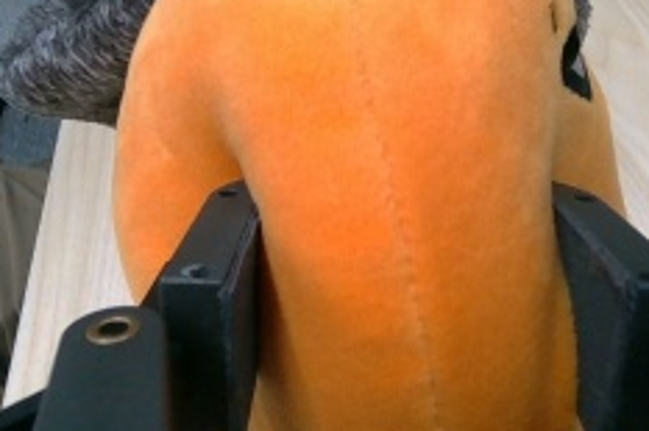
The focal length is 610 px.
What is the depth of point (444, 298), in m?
0.077
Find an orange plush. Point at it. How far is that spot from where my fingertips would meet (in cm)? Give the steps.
Where the fingertips would meet: at (387, 216), depth ≈ 11.2 cm
Orange plush: at (346, 76), depth ≈ 8.0 cm
Forward = object depth - fingertip depth = 8.0 - 11.2 = -3.2 cm
Right of the fingertips ≈ -0.8 cm
Down from the fingertips ≈ -2.0 cm
Total distance = √(forward² + right² + down²) = √((-3.2)² + (-0.8)² + (-2.0)²) = 3.9 cm
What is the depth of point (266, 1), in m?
0.083
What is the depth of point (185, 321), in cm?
7.0
